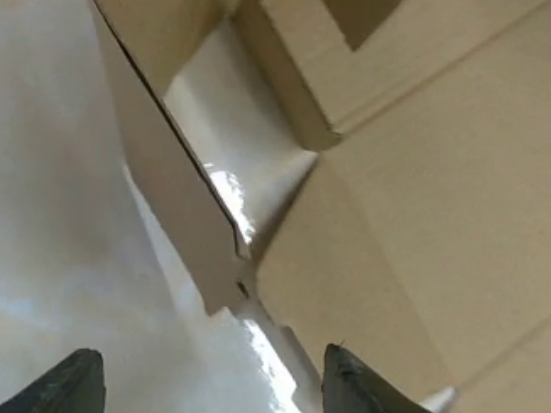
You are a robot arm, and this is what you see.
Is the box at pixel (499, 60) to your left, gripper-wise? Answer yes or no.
no
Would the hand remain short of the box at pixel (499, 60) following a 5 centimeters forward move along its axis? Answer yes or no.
yes
